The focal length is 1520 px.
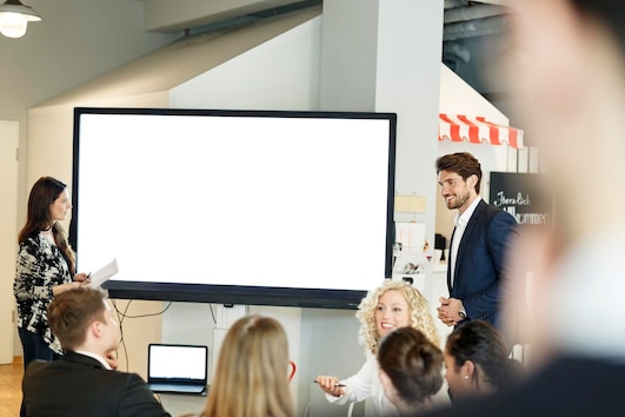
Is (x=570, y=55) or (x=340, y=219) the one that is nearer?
(x=570, y=55)

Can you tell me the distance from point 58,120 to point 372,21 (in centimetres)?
361

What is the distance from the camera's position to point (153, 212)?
7578 mm

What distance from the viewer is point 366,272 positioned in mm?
7385

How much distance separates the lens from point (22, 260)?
7.14 meters

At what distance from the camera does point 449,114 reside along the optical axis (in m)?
10.5

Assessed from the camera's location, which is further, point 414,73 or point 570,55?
point 414,73

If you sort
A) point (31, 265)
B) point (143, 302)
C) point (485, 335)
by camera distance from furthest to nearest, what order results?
point (143, 302) → point (31, 265) → point (485, 335)

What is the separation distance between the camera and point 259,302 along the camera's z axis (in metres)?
7.46

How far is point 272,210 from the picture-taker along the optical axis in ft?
24.6

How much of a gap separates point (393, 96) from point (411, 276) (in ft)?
3.12

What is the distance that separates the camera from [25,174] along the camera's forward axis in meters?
11.8

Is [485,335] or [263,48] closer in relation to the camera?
[485,335]

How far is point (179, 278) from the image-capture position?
7.54 metres

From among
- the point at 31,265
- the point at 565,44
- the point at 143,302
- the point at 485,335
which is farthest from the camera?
the point at 143,302

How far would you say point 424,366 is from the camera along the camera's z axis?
1.34 meters

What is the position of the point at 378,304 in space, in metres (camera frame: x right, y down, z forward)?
(0.25, 0.36, 5.70)

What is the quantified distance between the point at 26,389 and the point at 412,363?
276 cm

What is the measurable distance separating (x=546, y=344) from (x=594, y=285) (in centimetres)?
2

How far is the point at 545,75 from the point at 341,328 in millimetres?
7974

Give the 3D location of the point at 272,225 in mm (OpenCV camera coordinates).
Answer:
(-196, 84, 7478)

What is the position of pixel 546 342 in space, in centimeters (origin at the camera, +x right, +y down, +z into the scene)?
(6, 3, 38)

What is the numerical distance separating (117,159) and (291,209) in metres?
0.93
